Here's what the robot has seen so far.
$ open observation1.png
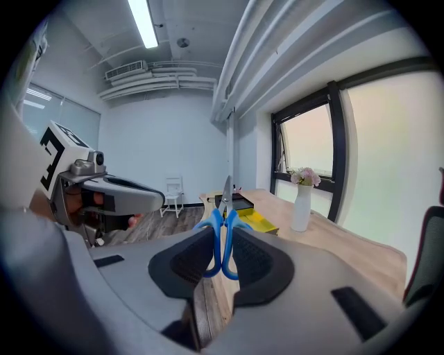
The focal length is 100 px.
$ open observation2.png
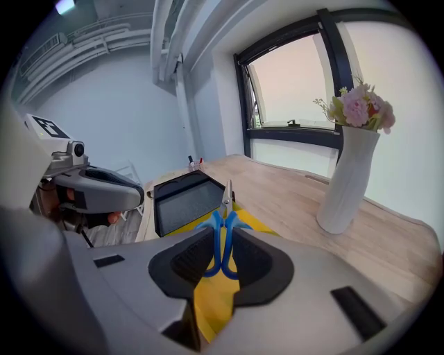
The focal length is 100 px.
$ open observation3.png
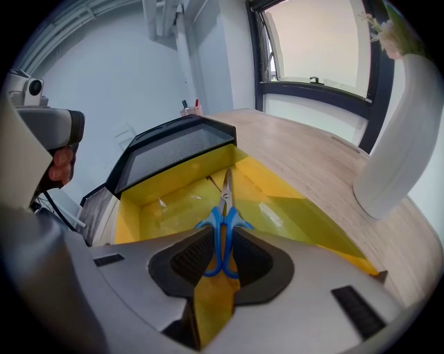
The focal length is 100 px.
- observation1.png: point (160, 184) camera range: 7.1 feet
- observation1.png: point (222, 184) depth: 8.0 feet
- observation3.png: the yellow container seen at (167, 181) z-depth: 0.5 feet
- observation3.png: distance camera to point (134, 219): 0.4 feet
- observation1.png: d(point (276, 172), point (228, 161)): 3.1 feet
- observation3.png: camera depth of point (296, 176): 0.5 feet
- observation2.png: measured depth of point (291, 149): 2.6 feet
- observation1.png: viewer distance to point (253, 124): 4.7 feet
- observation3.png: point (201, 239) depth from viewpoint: 0.3 feet
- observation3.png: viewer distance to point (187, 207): 0.5 feet
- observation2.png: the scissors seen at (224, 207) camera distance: 0.5 feet
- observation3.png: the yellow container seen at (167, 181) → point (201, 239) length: 0.3 feet
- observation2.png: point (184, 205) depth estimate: 0.9 feet
